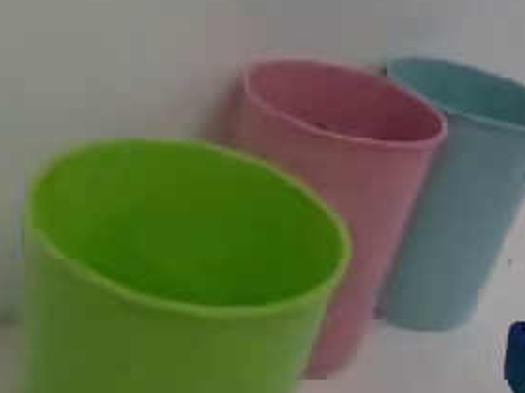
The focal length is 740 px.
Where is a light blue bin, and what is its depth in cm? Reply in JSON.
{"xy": [465, 187], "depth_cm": 63.9}
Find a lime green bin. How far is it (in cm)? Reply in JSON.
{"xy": [172, 384], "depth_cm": 32.5}
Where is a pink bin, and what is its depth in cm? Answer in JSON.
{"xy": [350, 195], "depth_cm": 53.9}
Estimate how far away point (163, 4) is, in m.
0.552
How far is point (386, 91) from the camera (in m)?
0.645
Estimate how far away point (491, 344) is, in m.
0.718
